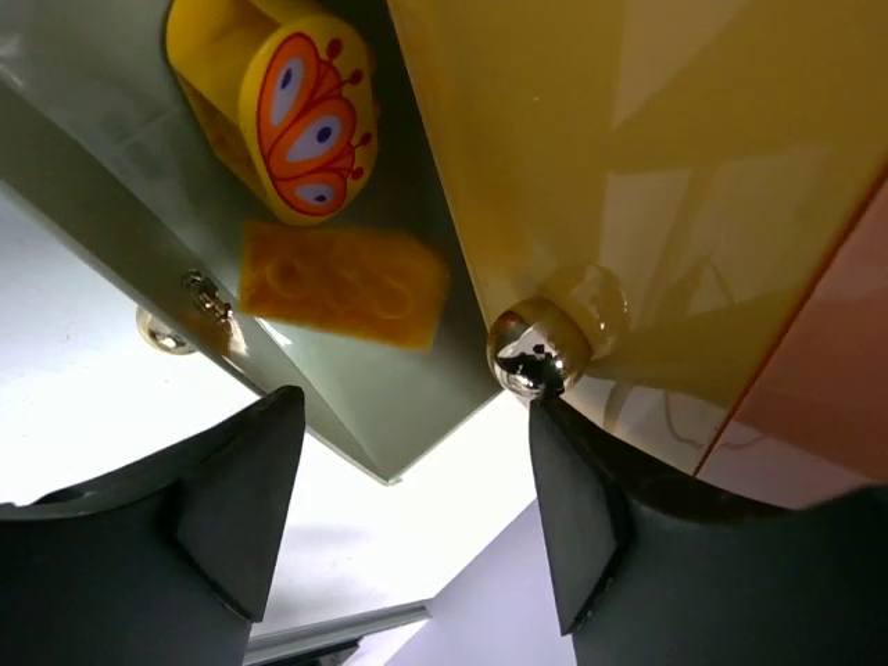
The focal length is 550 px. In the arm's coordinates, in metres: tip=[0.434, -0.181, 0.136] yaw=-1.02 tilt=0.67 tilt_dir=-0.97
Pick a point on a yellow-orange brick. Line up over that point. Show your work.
Yellow-orange brick: at (346, 285)
Where the gripper would land: (343, 322)
Error right in the picture ≈ 0.005 m
Error up in the picture ≈ 0.009 m
Picture right, in the arm's axes = (cos(yaw), sin(yaw)) = (cos(-1.02), sin(-1.02)) = (0.523, -0.852)
Picture up, in the arm's axes = (-sin(yaw), cos(yaw)) = (0.852, 0.523)
Move = error right × picture right + error up × picture up = 0.005 × (0.523, -0.852) + 0.009 × (0.852, 0.523) = (0.010, 0.000) m
New position = tip + move = (0.434, -0.181) + (0.010, 0.000) = (0.444, -0.181) m
Length of the move = √(0.010² + 0.000²) = 0.010 m
Lined up before the move (within 0.02 m)? 0.010 < 0.02, so yes
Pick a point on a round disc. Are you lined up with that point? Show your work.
Round disc: at (299, 118)
Where the gripper would land: (343, 322)
Error right in the picture ≈ 0.004 m
Error up in the picture ≈ 0.058 m
Picture right, in the arm's axes = (cos(yaw), sin(yaw)) = (cos(-1.02), sin(-1.02)) = (0.523, -0.852)
Picture up, in the arm's axes = (-sin(yaw), cos(yaw)) = (0.852, 0.523)
Move = error right × picture right + error up × picture up = 0.004 × (0.523, -0.852) + 0.058 × (0.852, 0.523) = (0.052, 0.027) m
New position = tip + move = (0.434, -0.181) + (0.052, 0.027) = (0.486, -0.154) m
Length of the move = √(0.052² + 0.027²) = 0.059 m
Lined up (within 0.02 m)? 0.059 ≥ 0.02, so no
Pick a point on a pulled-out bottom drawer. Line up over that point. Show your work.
Pulled-out bottom drawer: at (396, 397)
Where the gripper would land: (343, 322)
Error right in the picture ≈ 0.020 m
Error up in the picture ≈ -0.065 m
Picture right, in the arm's axes = (cos(yaw), sin(yaw)) = (cos(-1.02), sin(-1.02)) = (0.523, -0.852)
Picture up, in the arm's axes = (-sin(yaw), cos(yaw)) = (0.852, 0.523)
Move = error right × picture right + error up × picture up = 0.020 × (0.523, -0.852) + (-0.065) × (0.852, 0.523) = (-0.045, -0.051) m
New position = tip + move = (0.434, -0.181) + (-0.045, -0.051) = (0.389, -0.232) m
Length of the move = √((-0.045)² + (-0.051)²) = 0.068 m
Lined up before the move (within 0.02 m)? 0.068 ≥ 0.02, so no
